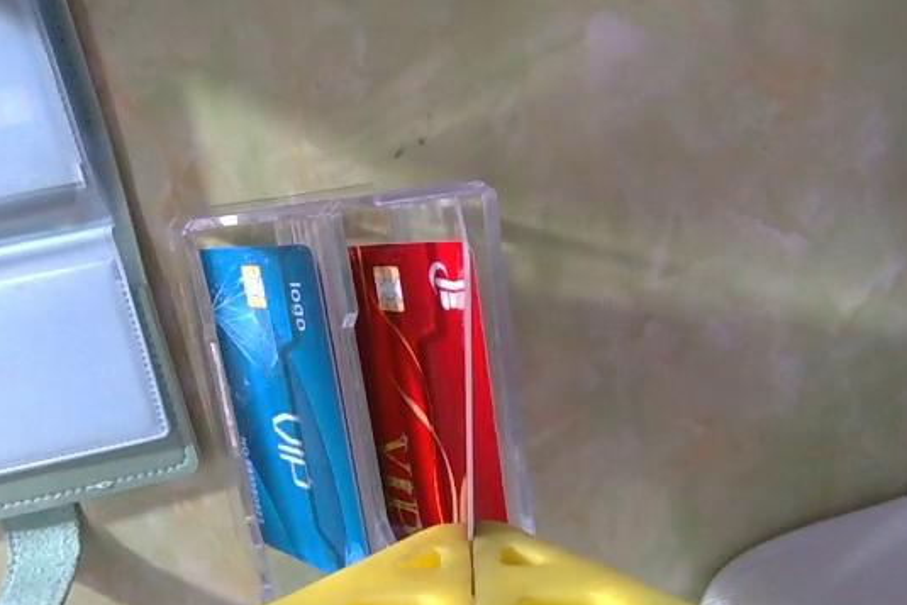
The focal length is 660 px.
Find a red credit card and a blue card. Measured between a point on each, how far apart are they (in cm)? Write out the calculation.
Red credit card: at (414, 292), depth: about 14.9 cm
Blue card: at (263, 288), depth: about 16.1 cm
Difference across the image: about 3.8 cm
Depth difference = 16.1 - 14.9 = 1.2 cm
Distance = sqrt(difference across the image^2 + depth difference^2) = sqrt(3.8^2 + 1.2^2) = 4.0 cm
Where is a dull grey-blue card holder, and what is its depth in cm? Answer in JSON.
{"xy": [50, 405], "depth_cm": 18.5}
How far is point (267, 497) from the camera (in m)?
0.18
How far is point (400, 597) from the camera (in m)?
0.07
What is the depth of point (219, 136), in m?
0.18
